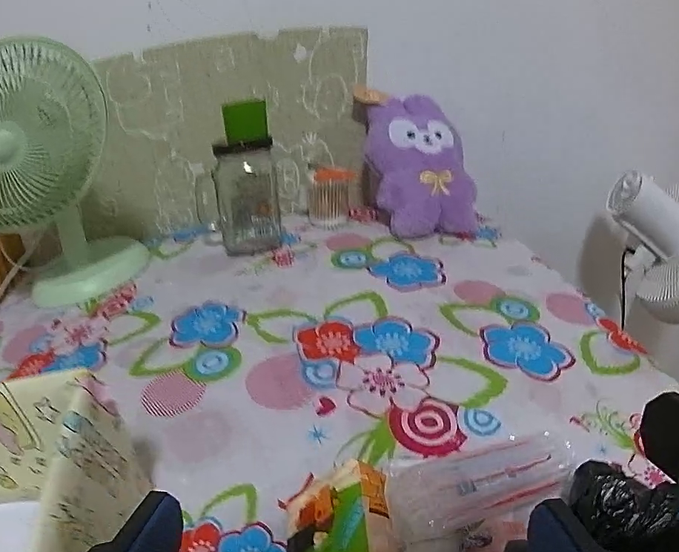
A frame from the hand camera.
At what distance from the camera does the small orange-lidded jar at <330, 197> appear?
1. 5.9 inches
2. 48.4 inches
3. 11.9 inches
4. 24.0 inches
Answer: 4.
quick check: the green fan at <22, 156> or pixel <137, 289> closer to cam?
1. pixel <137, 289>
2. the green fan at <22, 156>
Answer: 2.
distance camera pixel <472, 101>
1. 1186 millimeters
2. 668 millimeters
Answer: 2.
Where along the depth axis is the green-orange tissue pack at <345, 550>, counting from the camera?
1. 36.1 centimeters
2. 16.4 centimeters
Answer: 2.
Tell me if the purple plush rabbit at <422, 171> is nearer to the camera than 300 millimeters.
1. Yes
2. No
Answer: 2.
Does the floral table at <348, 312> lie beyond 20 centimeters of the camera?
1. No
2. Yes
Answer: 2.
